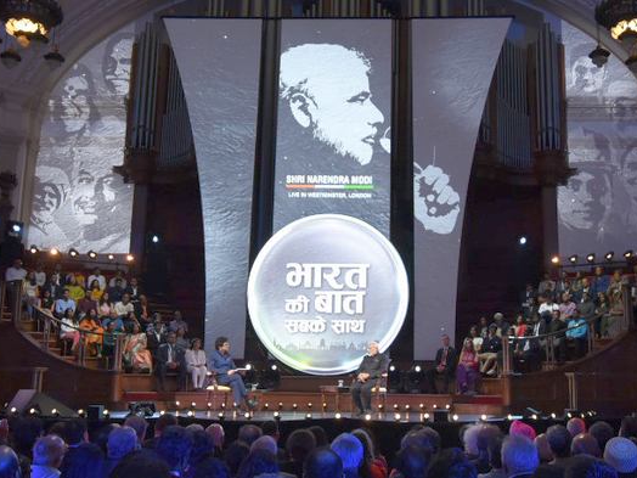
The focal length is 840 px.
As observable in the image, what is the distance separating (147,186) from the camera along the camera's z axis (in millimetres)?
17820

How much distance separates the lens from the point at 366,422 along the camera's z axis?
7385 mm

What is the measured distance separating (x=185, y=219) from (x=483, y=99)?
275 inches

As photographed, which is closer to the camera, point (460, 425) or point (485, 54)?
point (460, 425)

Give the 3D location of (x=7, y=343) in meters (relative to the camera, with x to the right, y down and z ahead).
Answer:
(-4.58, 1.54, 12.44)

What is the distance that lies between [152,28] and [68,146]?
3139 millimetres

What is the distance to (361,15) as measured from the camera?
16614mm

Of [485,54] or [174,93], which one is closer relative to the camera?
[485,54]

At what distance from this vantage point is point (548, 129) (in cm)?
1697

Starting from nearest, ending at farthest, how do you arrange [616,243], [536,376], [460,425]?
[460,425]
[536,376]
[616,243]

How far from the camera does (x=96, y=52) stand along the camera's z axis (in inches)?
735

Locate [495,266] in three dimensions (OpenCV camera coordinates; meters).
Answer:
(3.66, 0.58, 17.28)

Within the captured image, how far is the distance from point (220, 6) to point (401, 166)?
19.3 feet

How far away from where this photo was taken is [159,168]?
57.4 feet

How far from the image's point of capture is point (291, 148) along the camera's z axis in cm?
1456

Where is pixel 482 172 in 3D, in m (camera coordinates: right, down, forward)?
(3.20, -1.31, 16.36)

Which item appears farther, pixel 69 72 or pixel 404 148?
pixel 69 72

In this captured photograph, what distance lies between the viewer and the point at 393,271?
13757 mm

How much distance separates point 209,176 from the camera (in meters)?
14.7

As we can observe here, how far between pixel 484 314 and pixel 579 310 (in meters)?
3.38

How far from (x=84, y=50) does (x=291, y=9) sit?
454cm

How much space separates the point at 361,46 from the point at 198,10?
5232mm

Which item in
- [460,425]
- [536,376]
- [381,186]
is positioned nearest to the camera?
[460,425]
